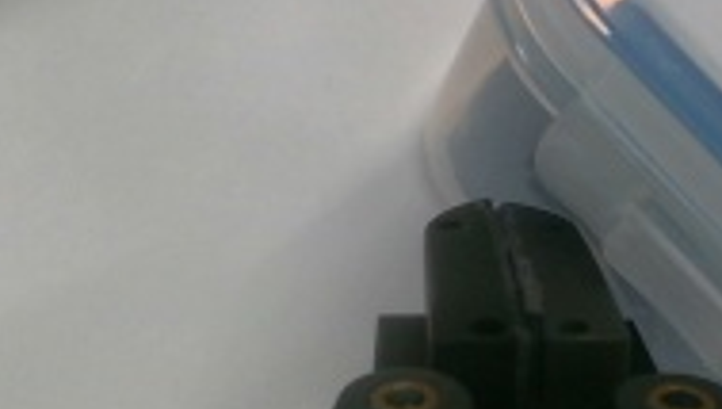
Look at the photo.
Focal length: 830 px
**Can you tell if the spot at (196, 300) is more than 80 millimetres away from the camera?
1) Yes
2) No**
1

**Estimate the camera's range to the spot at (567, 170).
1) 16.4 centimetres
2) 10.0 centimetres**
2

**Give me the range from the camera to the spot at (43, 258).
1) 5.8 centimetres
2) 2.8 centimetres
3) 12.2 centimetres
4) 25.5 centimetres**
3

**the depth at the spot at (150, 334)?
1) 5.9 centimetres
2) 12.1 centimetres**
2

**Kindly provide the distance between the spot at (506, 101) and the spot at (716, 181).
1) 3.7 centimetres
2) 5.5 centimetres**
1

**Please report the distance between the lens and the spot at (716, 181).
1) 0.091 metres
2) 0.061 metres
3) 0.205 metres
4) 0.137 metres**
1

